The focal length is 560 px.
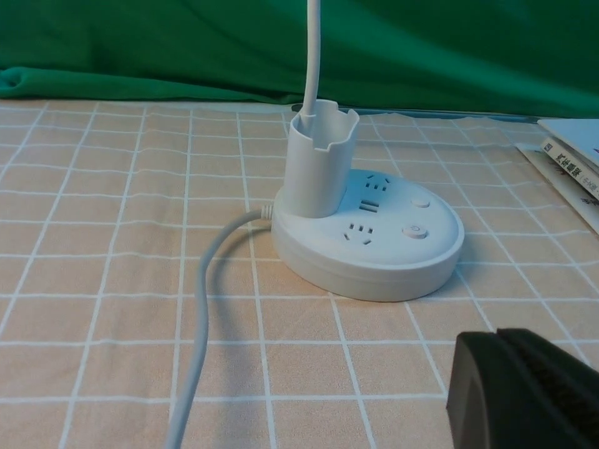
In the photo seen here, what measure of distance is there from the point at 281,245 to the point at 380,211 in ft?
0.241

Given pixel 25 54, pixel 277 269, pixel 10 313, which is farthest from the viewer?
pixel 25 54

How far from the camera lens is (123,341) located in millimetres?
306

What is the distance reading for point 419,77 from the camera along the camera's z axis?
627 millimetres

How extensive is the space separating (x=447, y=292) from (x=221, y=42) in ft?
1.147

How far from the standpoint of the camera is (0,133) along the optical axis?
0.484m

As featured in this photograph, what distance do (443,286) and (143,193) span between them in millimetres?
232

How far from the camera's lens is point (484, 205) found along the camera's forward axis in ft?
1.568

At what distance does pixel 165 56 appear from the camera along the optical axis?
1.864ft

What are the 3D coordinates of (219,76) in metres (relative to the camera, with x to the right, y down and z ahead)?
(-0.084, -0.155, 0.589)

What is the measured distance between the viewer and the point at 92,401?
272 mm

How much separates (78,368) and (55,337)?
0.091 feet

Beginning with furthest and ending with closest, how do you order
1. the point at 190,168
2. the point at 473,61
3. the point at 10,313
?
the point at 473,61, the point at 190,168, the point at 10,313

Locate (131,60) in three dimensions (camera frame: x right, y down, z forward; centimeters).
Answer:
(-16.9, -16.5, 56.4)

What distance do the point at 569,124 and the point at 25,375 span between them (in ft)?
1.650

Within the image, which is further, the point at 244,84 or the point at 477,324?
the point at 244,84

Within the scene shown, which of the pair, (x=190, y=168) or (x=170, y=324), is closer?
(x=170, y=324)

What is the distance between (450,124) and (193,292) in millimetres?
384

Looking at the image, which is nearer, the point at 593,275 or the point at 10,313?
the point at 10,313

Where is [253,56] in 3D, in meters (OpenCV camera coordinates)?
(-0.048, -0.174, 0.585)

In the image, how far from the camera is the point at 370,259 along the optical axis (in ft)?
1.144

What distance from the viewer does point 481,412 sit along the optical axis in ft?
0.321

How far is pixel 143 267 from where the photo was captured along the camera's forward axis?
359 millimetres
